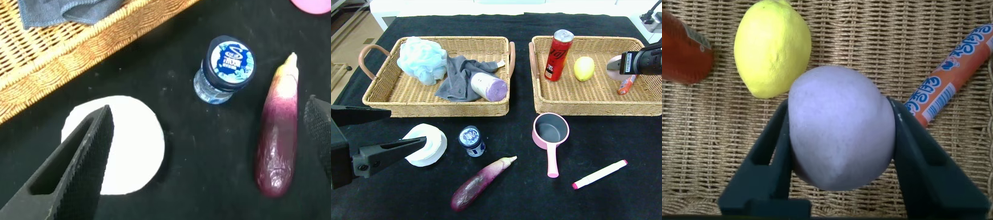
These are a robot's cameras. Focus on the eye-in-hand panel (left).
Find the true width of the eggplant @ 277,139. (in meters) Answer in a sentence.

Width-wise, the eggplant @ 277,139 comes in at 0.036 m.

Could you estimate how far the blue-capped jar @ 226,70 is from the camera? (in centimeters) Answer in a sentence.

The camera is separated from the blue-capped jar @ 226,70 by 22.8 cm.

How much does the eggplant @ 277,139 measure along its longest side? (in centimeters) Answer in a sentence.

In the real world, the longest dimension of the eggplant @ 277,139 is about 15.3 cm.

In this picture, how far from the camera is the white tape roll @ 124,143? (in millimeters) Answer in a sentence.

Along the camera's viewing axis, the white tape roll @ 124,143 is 268 mm out.

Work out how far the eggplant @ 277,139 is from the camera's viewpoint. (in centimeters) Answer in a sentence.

The z-distance from the camera to the eggplant @ 277,139 is 26.8 cm.

